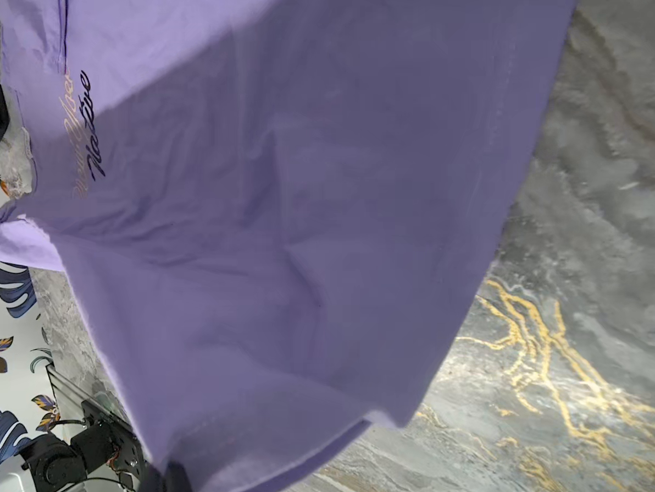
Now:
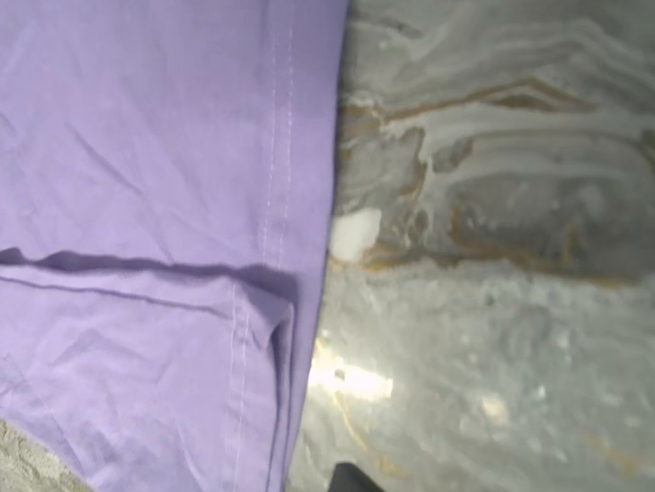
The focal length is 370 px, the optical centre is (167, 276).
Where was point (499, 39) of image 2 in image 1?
out of view
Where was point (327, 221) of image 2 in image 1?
out of view
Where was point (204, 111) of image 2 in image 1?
out of view
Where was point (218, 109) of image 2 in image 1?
out of view
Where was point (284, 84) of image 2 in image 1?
out of view
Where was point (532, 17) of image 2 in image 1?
out of view
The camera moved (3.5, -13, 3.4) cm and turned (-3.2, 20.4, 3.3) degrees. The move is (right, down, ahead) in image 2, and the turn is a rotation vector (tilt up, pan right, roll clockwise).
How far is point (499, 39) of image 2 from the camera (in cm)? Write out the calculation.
Match in image 1: out of view, so can't triangulate
Depth ≈ 9.2 cm
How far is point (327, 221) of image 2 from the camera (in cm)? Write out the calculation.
Match in image 1: out of view, so can't triangulate
Depth ≈ 12.7 cm
